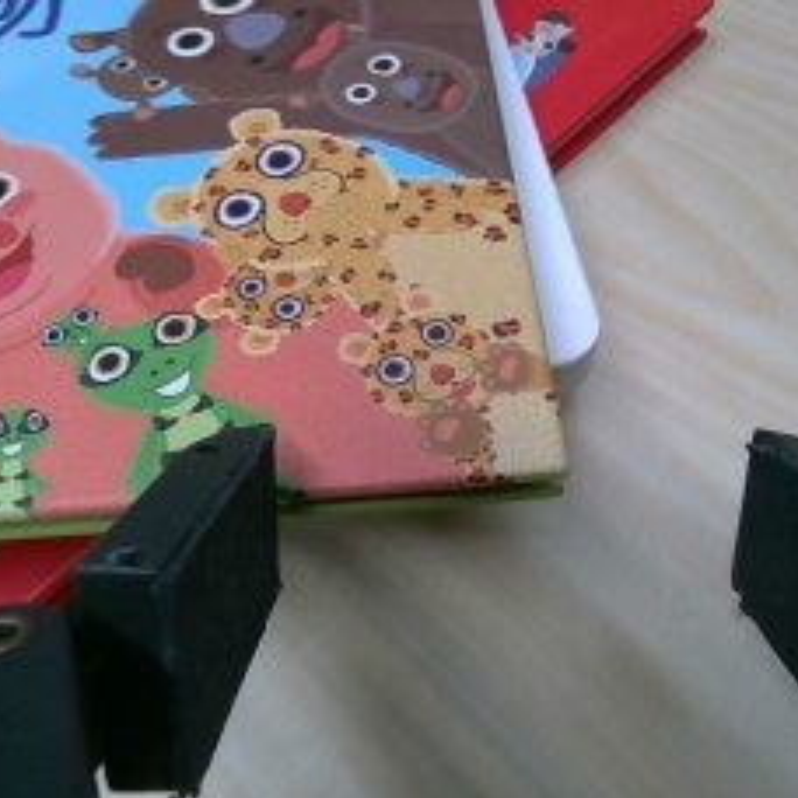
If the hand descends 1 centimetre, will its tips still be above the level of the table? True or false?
true

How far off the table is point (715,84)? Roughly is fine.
about 0 centimetres

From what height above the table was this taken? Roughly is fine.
about 12 centimetres

